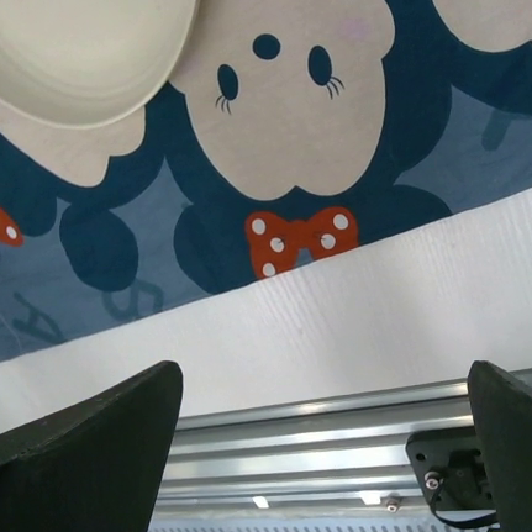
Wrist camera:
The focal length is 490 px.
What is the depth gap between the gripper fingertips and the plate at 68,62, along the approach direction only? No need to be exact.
around 22 centimetres
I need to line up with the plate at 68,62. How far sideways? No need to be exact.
16 centimetres left
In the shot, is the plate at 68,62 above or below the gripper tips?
above
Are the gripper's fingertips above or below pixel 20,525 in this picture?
above
